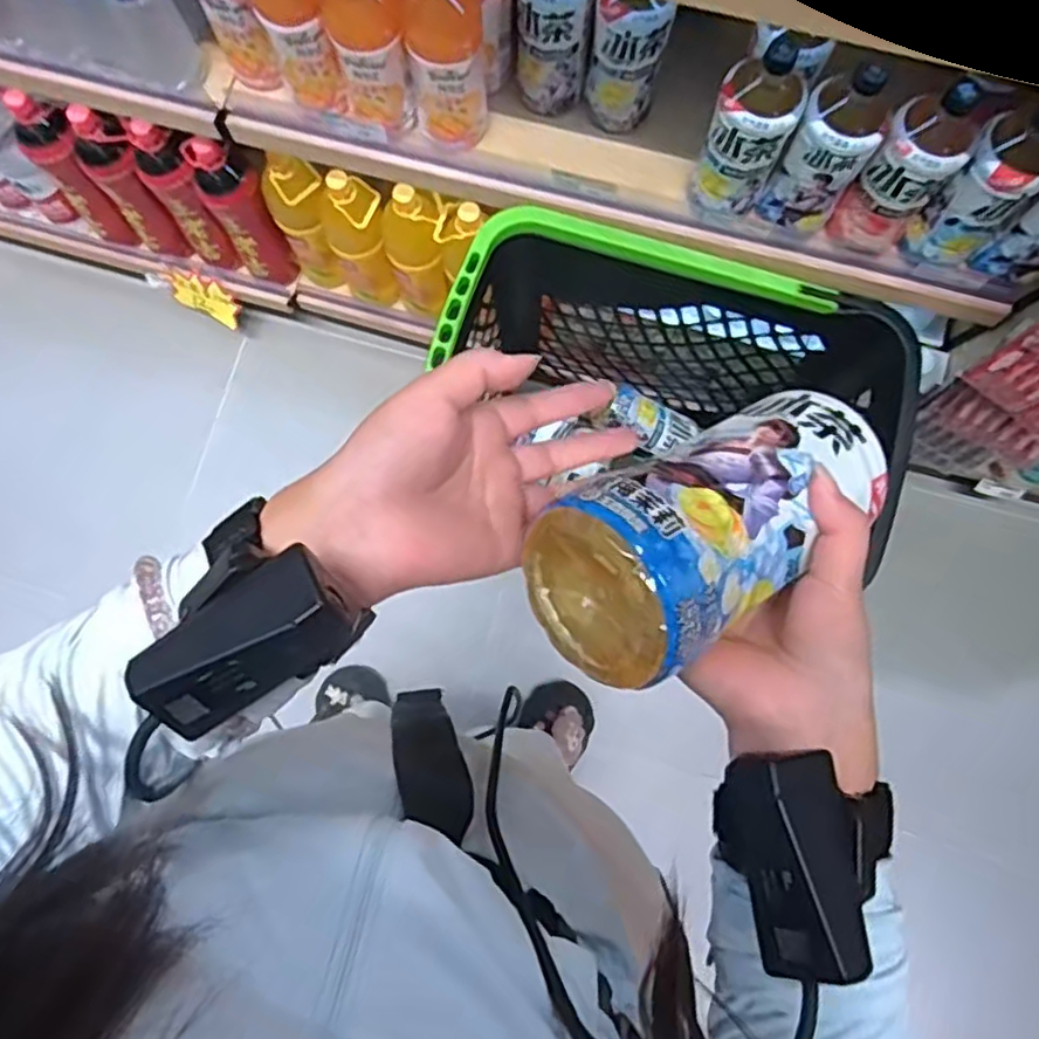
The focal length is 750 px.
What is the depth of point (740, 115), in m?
0.760
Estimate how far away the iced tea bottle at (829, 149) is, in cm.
79.4
